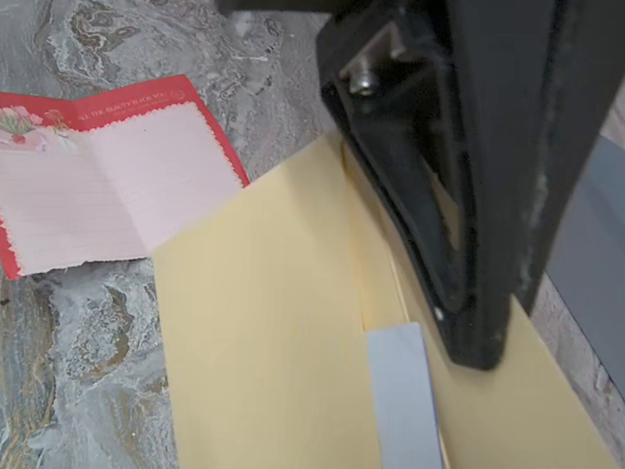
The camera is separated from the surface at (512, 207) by 4.6 inches.
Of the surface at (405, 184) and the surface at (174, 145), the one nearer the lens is the surface at (405, 184).
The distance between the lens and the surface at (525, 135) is 4.4 inches.
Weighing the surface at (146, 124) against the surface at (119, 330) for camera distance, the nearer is the surface at (119, 330).
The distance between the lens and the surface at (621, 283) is 17.5 inches.
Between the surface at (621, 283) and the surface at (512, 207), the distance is 15.2 inches.
